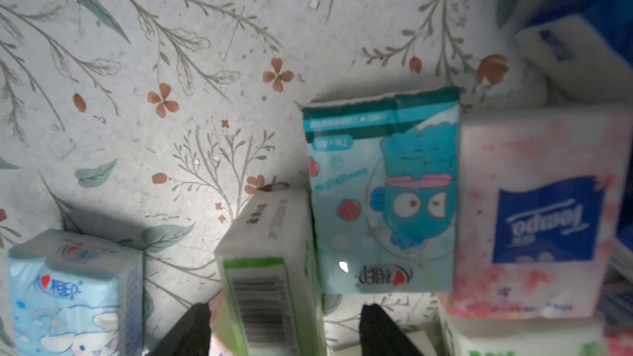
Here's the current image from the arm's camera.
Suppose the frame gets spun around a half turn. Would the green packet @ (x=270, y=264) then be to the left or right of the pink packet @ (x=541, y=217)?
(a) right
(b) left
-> a
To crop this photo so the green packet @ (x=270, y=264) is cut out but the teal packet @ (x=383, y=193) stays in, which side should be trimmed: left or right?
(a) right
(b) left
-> b
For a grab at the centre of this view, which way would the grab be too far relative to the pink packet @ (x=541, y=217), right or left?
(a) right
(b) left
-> b
